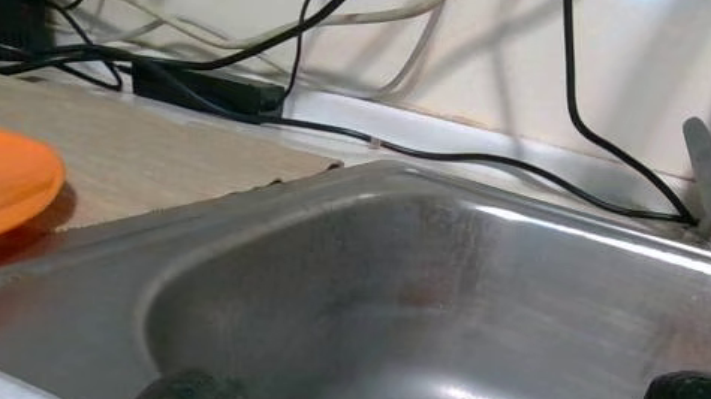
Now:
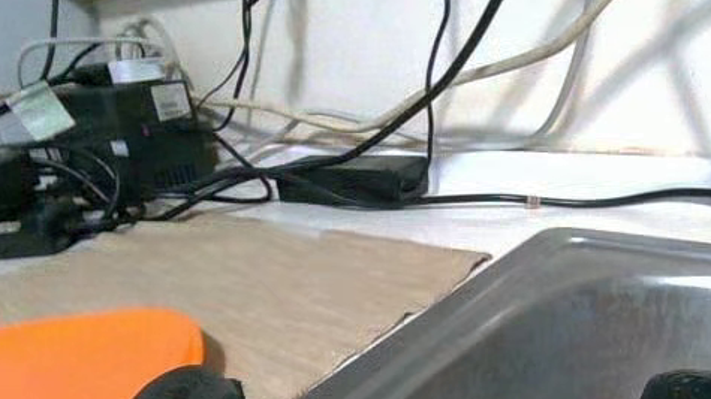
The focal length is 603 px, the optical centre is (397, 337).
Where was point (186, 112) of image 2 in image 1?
out of view
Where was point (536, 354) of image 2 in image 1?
[376, 238]
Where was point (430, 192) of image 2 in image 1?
[285, 117]
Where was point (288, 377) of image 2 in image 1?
[181, 197]
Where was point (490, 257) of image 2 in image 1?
[342, 164]
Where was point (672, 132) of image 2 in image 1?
[489, 110]
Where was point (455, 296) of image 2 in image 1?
[318, 181]
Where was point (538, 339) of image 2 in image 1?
[379, 226]
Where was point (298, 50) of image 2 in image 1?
out of view
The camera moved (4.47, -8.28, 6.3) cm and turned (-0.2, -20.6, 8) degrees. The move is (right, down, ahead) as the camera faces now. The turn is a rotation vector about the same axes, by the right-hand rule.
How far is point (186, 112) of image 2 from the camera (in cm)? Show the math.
Match in image 1: out of view, so can't triangulate
Estimated depth: about 62.7 cm
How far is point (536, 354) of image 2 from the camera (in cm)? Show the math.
Match in image 1: (376, 238)
Lens distortion: small
With the camera's turn undone = (376, 238) rotated by (0.2, 20.6, -8) degrees = (584, 219)
Shift in y = 219 - 354 = -135 px
Pixels from centre = 219 - 337 = -118 px
Depth = (focal length * move down - pixels from centre * move ahead) / shift = (603 * (-8.28) - (-118) * 6.3) / (-135) = (-4992.84 - (-743.4)) / (-135) = -4249.44 / (-135) = 31.5 cm
